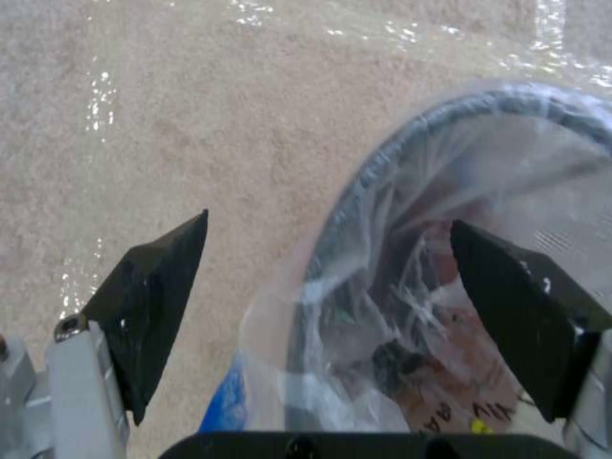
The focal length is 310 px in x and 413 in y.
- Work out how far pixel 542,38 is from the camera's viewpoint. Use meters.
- Close to 0.465 meters.
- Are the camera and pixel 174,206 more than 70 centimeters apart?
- no
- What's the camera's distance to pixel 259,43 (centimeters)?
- 42.0 centimeters.
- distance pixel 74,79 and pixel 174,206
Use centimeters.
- About 17.5 centimeters, straight-line.
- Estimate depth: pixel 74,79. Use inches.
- Approximately 15.5 inches.
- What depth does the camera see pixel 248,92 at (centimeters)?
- Its depth is about 41.7 centimeters.
